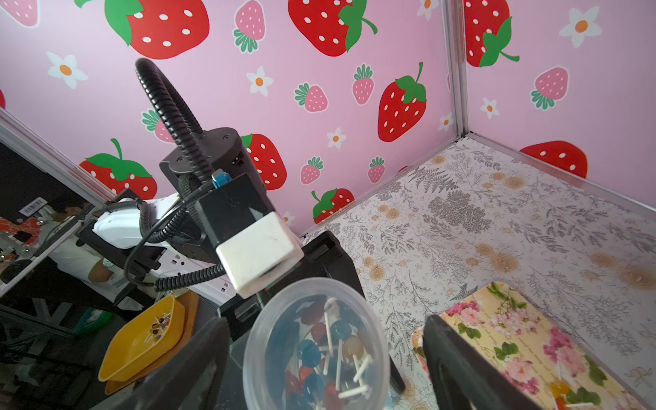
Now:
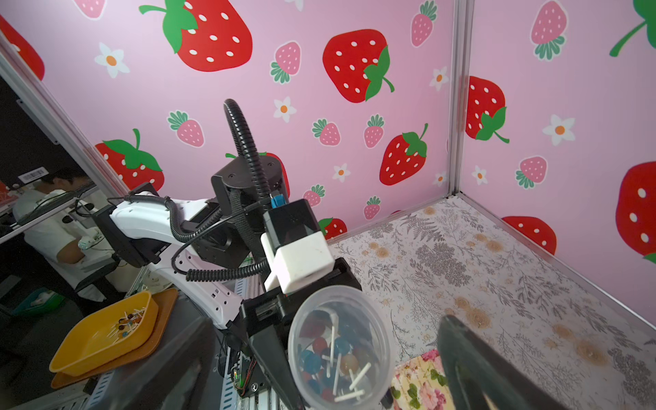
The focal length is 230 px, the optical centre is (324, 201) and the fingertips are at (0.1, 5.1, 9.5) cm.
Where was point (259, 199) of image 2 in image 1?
[202, 183]
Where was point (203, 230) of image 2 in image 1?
[169, 227]
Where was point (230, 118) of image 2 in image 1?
[142, 86]
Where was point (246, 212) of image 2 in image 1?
[191, 200]
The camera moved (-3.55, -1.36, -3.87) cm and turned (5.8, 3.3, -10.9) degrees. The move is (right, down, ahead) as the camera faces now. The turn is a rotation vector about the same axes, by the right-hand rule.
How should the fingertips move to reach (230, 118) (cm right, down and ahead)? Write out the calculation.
Same point in image 1: (142, 86)
Lens distortion: small
Corrected for the turn = (142, 86) rotated by (-5.8, -3.3, 10.9) degrees = (153, 77)
Shift in x = 153 - 230 = -77 px
Pixels from centre = 153 - 324 = -171 px
Depth = (focal length · move right - pixels from centre · move ahead) / shift = (230 · (-3.55) - (-171) · (-3.87)) / (-77) = (-816.5 - 661.77) / (-77) = -1478.27 / (-77) = 19.2 cm
Right of the camera ≈ -7.8 cm
Down from the camera ≈ -6.5 cm
Offset = (right, down, depth) - fingertips = (-7.8, -6.5, 19.2) - (0.1, 5.1, 9.5) = (-7.9, -11.6, 9.7) cm
Would closing now pinch that exact spot? no
